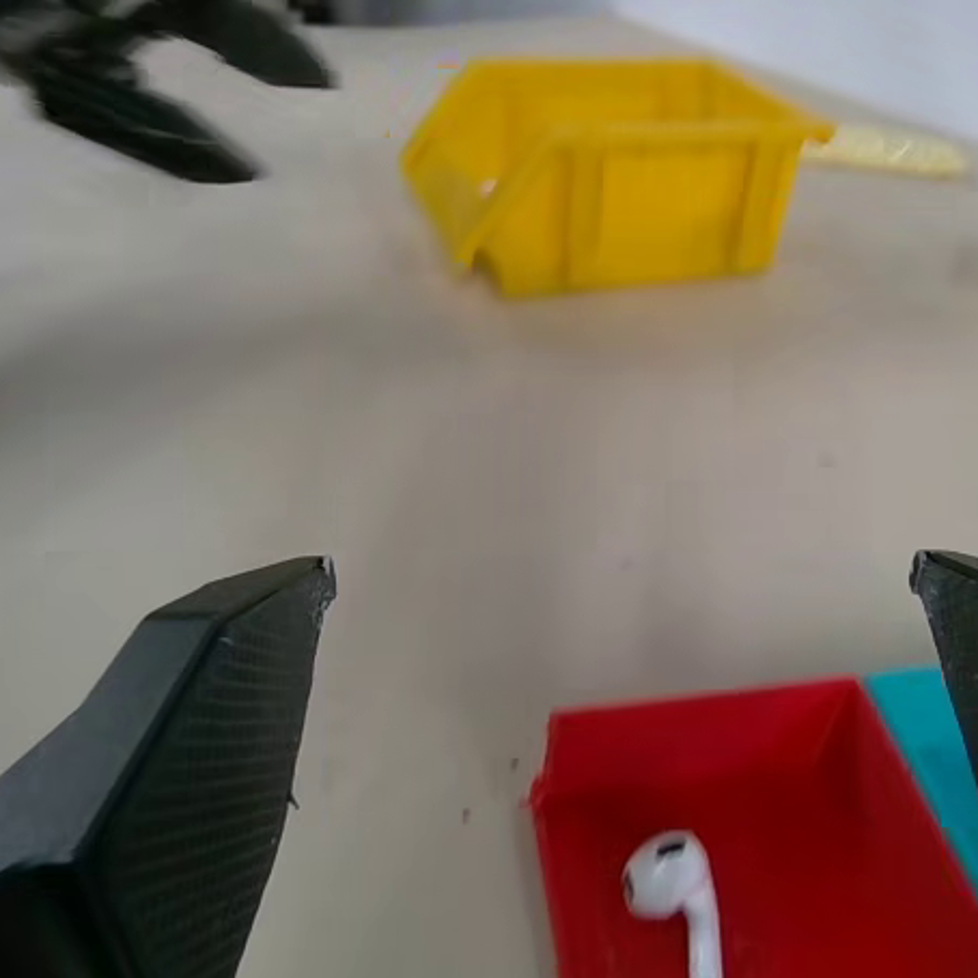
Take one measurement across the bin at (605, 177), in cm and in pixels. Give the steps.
True size ≈ 19.1 cm
Edges: (408, 177), (793, 177)
Apparent size = 793 − 408 = 385 px
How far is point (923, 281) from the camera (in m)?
0.466
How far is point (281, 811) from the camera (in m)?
0.086
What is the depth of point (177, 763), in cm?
6.3
